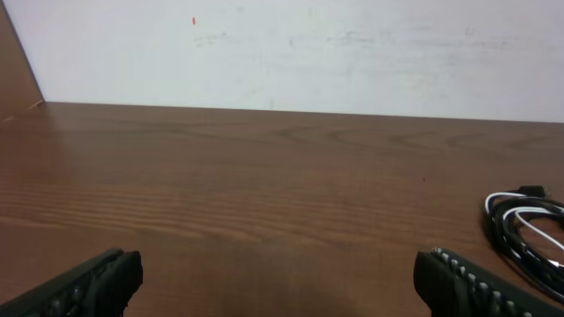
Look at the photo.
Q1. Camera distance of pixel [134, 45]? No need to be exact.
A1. 23 inches

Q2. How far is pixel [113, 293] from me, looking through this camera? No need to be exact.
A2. 3 inches

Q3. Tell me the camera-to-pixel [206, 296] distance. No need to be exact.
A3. 11 inches

